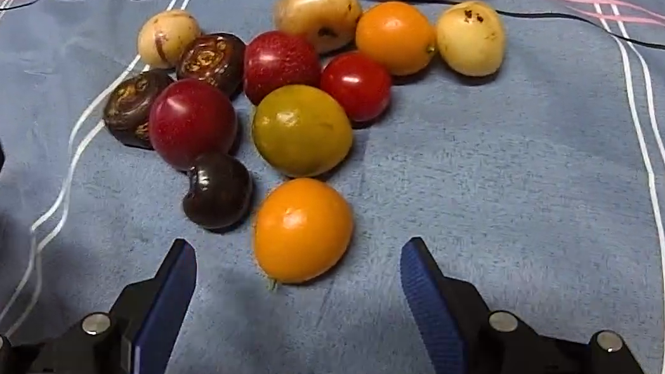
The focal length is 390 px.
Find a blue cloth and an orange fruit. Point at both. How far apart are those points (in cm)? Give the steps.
Blue cloth: pixel (635, 191), depth ≈ 12.9 cm
Orange fruit: pixel (304, 225), depth ≈ 12.8 cm
Gap across the image ≈ 15.2 cm
Depth gap = 12.9 - 12.8 = 0.1 cm
Straight-line distance = √(gap across the image² + depth gap²) = √(15.2² + 0.1²) = 15.2 cm
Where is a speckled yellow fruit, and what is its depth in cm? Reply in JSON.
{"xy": [469, 30], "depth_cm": 16.2}
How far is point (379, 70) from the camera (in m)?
0.171
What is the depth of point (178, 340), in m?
0.138
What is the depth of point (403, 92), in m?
0.188
